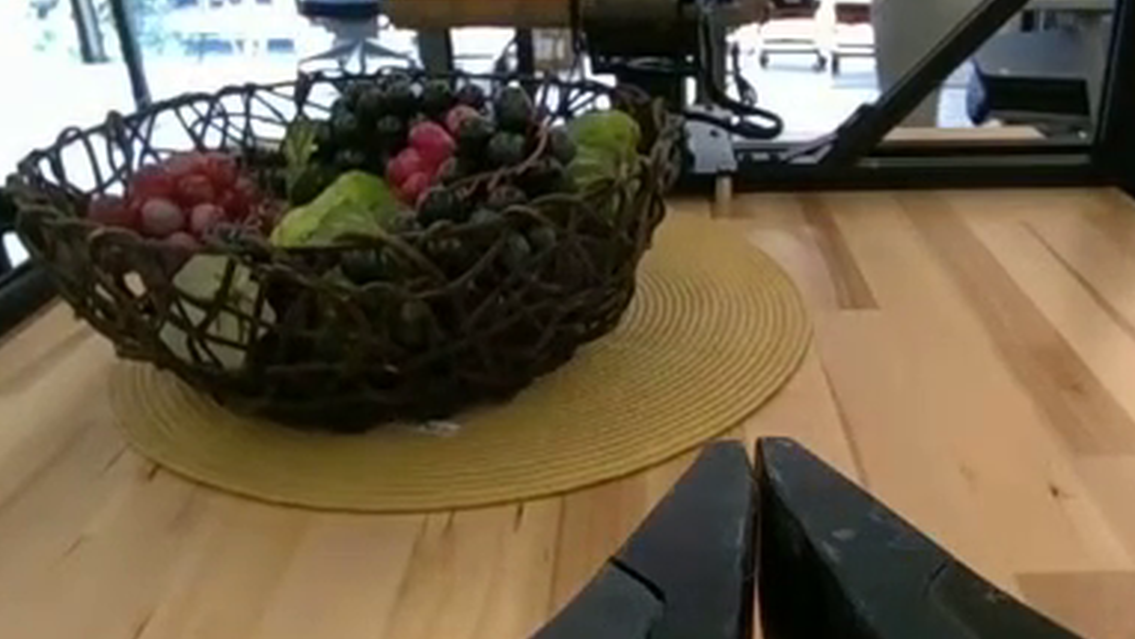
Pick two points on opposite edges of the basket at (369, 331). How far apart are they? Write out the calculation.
Physical size ~ 25.7 cm
Opposite edges: (26, 244), (641, 260)
Size in the image = sqrt((641 - 26)**2 + (260 - 244)**2) = 615 px
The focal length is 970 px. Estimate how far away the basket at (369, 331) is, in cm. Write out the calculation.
Distance = focal length * physical size / size in the image = 970 * 25.7 / 615 = 40.5 cm
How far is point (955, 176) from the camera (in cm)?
75.1
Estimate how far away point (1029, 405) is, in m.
0.448
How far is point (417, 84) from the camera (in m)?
0.558
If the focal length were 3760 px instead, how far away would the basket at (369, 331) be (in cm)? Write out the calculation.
Distance = focal length * physical size / size in the image = 3760 * 25.7 / 615 = 157.1 cm
